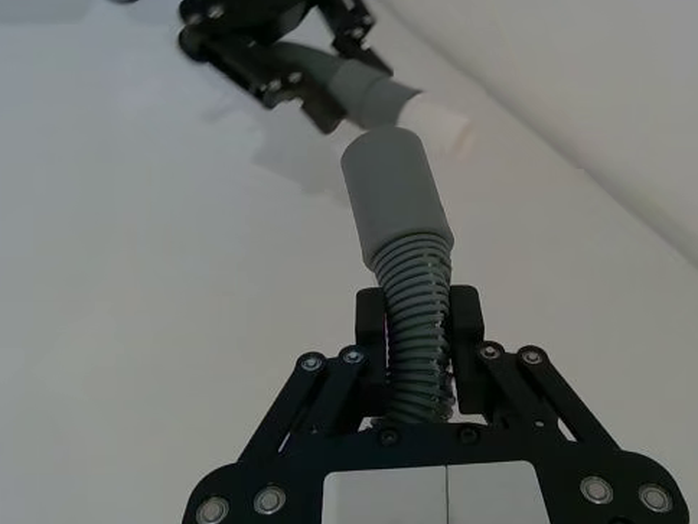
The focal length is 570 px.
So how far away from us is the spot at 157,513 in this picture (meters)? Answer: 0.242
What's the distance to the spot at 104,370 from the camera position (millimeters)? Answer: 286
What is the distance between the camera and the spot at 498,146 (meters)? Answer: 0.416
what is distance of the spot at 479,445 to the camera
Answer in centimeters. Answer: 11.3
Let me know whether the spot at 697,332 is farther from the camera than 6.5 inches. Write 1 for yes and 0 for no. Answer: 1
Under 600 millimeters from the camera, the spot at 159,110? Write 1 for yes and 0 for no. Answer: 1
